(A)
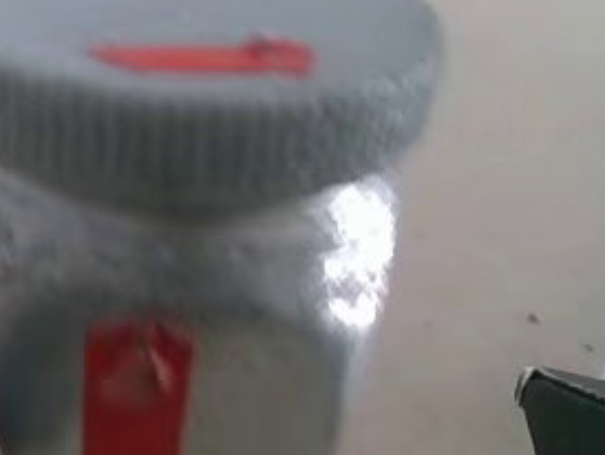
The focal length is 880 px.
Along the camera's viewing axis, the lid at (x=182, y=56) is 7 cm out.
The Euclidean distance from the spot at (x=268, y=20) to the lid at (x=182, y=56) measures 1 cm.
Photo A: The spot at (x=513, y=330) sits 21 cm from the camera.
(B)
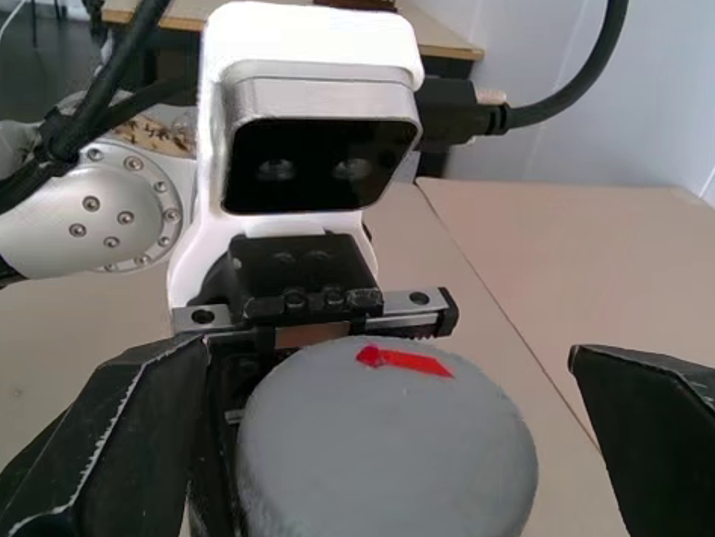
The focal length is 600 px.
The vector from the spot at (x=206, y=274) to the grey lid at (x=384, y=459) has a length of 9 cm.
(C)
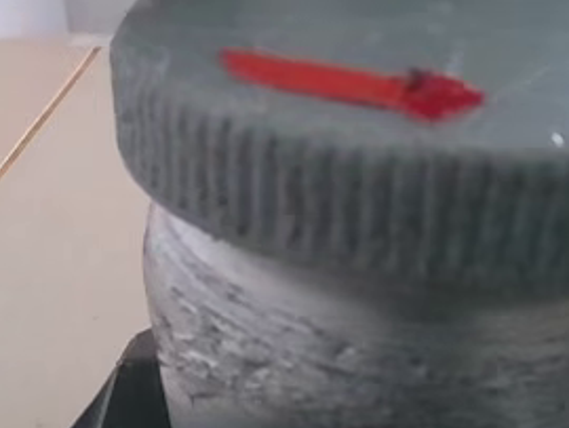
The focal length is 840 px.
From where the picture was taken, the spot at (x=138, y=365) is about 7 cm away.
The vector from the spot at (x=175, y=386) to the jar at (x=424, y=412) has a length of 2 cm.
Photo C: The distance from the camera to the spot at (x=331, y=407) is 6 cm.
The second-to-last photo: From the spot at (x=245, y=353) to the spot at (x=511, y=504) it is 7 cm.
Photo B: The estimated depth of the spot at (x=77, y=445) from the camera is 6 cm.
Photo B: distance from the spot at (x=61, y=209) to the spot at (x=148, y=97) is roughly 8 cm
